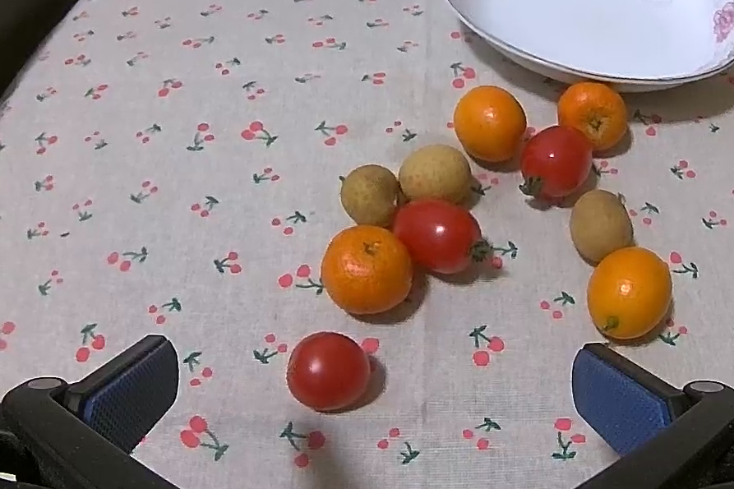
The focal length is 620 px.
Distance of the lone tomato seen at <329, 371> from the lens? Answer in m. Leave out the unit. 0.203
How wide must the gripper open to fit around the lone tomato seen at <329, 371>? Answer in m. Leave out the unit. 0.029
